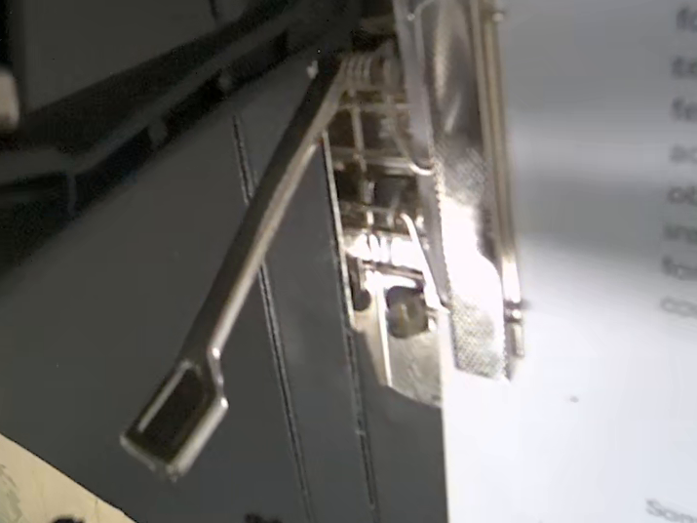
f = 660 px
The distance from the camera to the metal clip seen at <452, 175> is 122 mm.
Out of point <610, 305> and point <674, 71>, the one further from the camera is point <610, 305>.
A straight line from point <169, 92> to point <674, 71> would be 67 mm long.
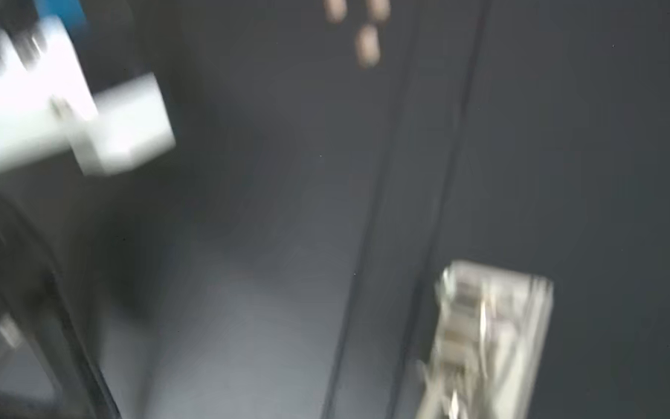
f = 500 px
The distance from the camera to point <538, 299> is 174 mm.
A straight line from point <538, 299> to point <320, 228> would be 69 mm long.
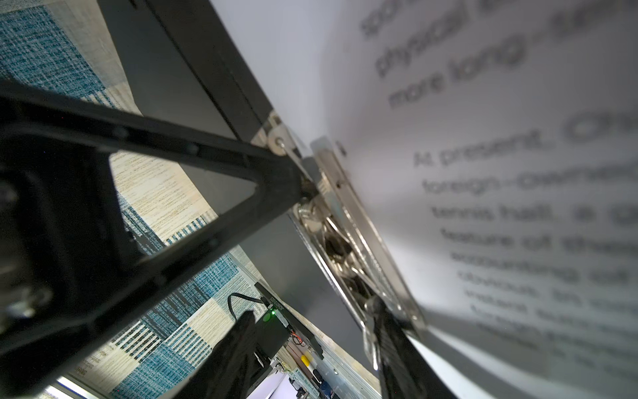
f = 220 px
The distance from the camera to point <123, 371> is 554 mm.
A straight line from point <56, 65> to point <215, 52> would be 615 mm long.
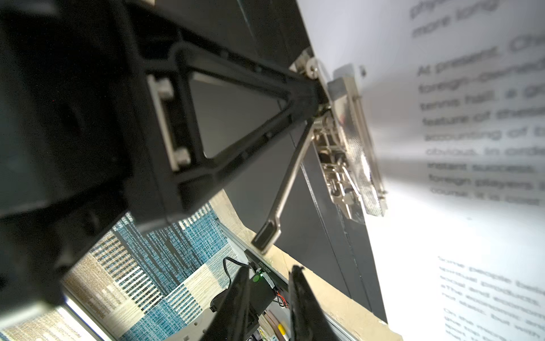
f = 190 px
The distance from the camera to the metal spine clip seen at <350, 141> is 99 mm.
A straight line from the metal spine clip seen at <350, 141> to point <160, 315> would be 786 mm long.
